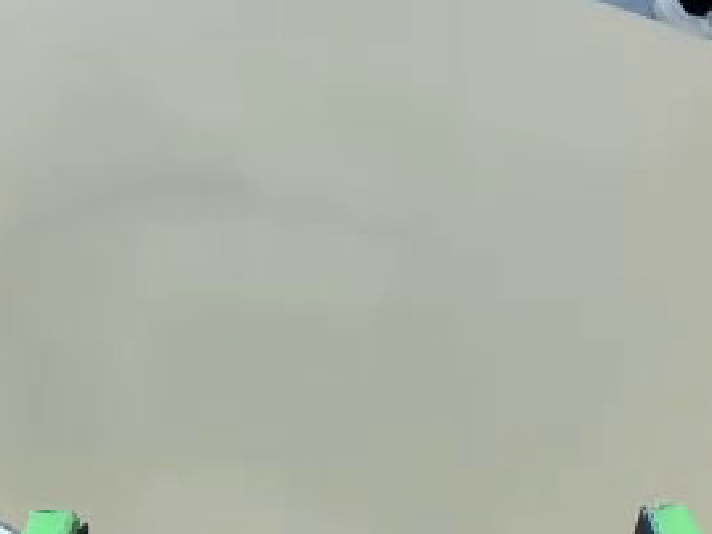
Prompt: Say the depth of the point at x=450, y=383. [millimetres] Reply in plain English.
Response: The point at x=450, y=383 is at a depth of 683 mm.

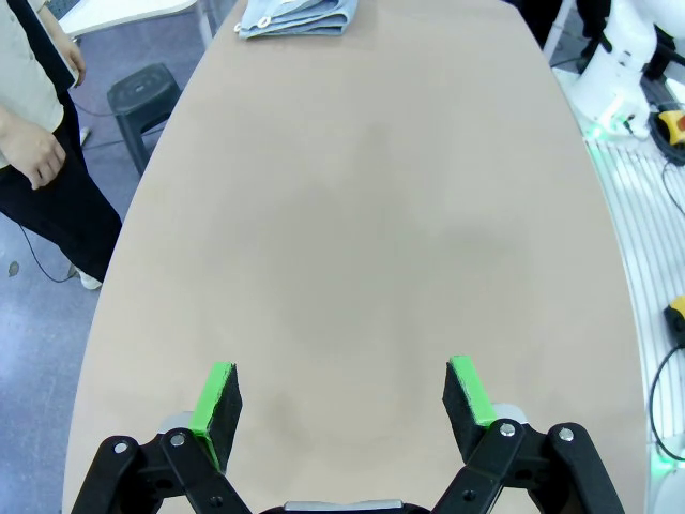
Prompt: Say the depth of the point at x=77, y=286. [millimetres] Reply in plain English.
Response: The point at x=77, y=286 is at a depth of 1341 mm.

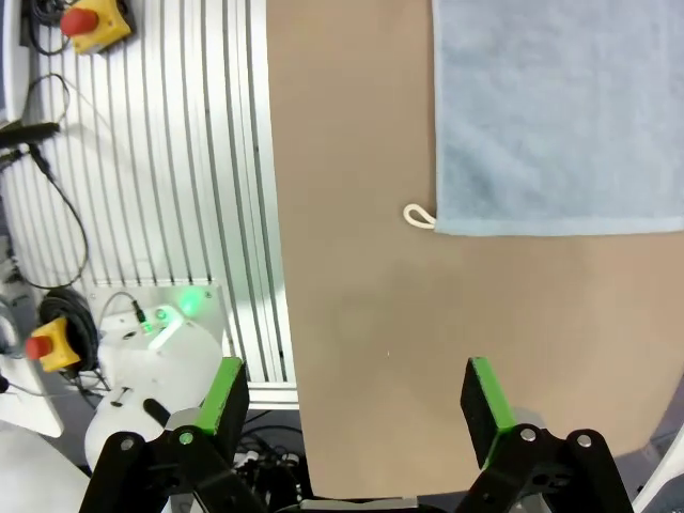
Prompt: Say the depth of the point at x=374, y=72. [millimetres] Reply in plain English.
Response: The point at x=374, y=72 is at a depth of 306 mm.

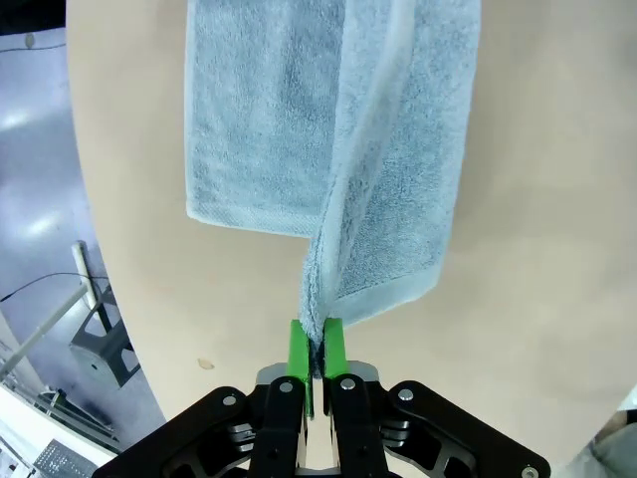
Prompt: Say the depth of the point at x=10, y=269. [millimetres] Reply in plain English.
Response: The point at x=10, y=269 is at a depth of 1900 mm.

